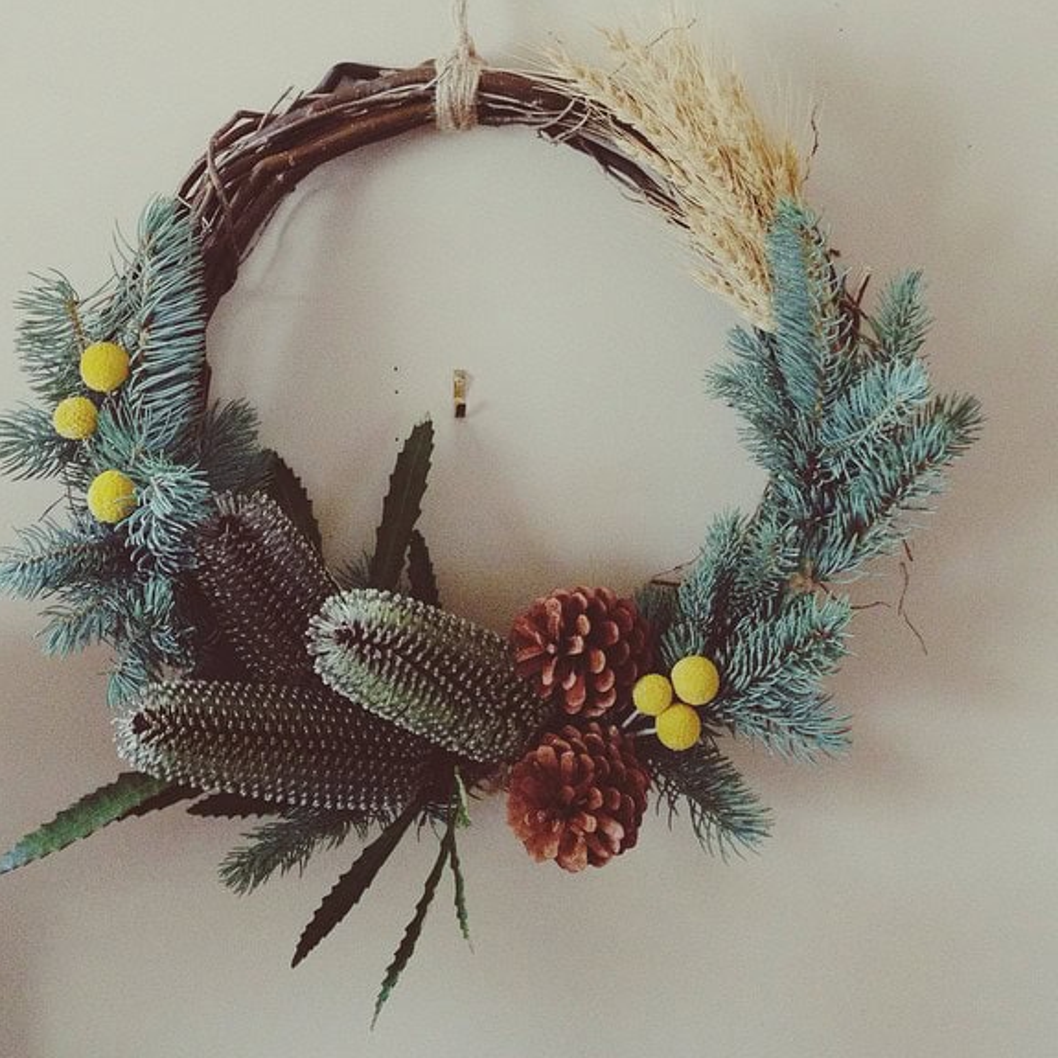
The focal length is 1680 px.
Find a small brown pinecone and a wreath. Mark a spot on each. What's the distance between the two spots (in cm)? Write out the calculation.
Small brown pinecone: pixel (578, 797), depth ≈ 73.2 cm
Wreath: pixel (376, 630), depth ≈ 70.7 cm
Gap across the image ≈ 11.5 cm
Depth gap = 73.2 - 70.7 = 2.5 cm
Straight-line distance = √(gap across the image² + depth gap²) = √(11.5² + 2.5²) = 11.8 cm
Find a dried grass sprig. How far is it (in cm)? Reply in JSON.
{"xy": [692, 153], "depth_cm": 72.8}
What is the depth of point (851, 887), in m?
0.842
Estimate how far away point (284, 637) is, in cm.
75.2
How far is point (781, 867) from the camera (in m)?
0.840
